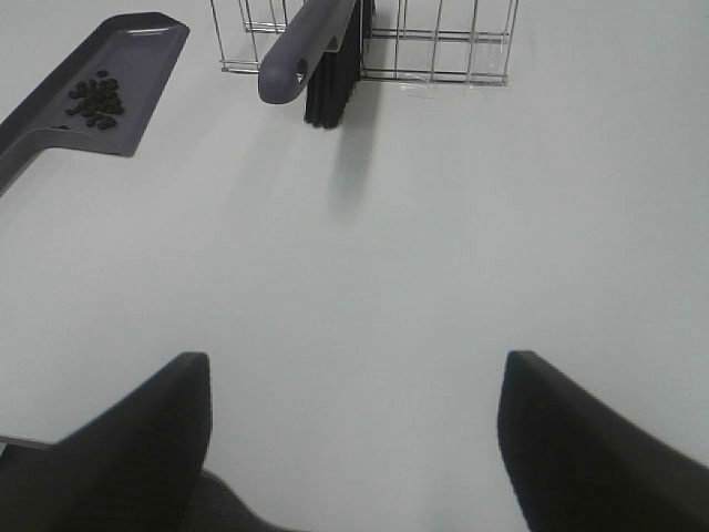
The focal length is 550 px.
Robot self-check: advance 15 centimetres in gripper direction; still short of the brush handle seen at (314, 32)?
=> Yes.
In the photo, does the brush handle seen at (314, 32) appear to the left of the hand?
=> Yes.
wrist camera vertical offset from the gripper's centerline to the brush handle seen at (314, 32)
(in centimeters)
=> 7.3 centimetres up.
